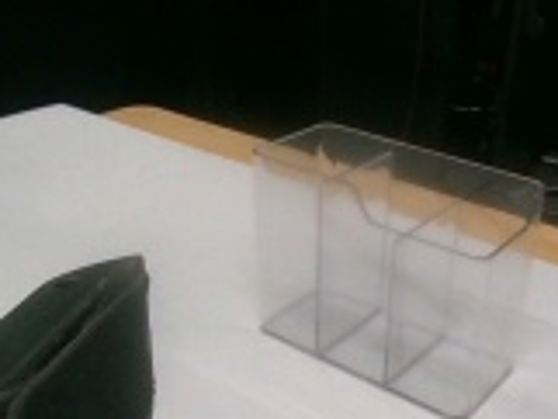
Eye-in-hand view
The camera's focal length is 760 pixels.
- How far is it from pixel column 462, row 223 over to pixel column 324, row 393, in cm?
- approximately 10.5 centimetres
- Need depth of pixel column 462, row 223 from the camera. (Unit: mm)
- approximately 357 millimetres
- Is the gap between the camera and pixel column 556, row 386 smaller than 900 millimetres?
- yes
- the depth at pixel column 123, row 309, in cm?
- approximately 8.6 centimetres
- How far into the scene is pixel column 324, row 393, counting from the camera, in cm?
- approximately 35.6 centimetres
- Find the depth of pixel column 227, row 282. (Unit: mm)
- approximately 454 millimetres
